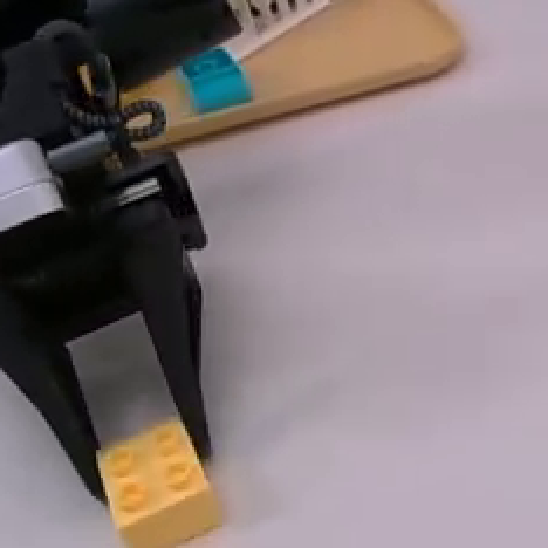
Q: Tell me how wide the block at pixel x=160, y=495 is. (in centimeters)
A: approximately 3.2 cm
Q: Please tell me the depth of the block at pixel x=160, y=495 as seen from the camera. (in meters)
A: approximately 0.298 m
